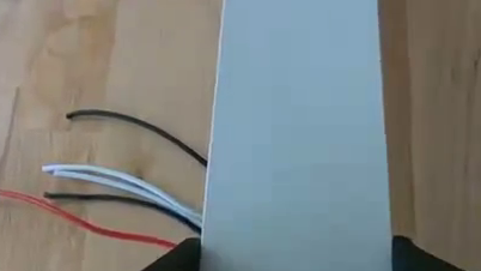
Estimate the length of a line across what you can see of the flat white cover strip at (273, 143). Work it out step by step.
Actual size ≈ 4.8 cm
Edges: (211, 143), (385, 143)
Apparent size = 385 - 211 = 174 px
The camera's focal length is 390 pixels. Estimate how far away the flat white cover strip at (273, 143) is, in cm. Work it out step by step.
Depth = focal length * actual size / apparent size = 390 * 4.8 / 174 = 10.8 cm
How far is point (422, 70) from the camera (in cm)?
15.4
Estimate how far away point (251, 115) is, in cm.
10.8
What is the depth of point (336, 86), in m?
0.109
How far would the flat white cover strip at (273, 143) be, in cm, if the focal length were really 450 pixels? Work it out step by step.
Depth = focal length * actual size / apparent size = 450 * 4.8 / 174 = 12.4 cm
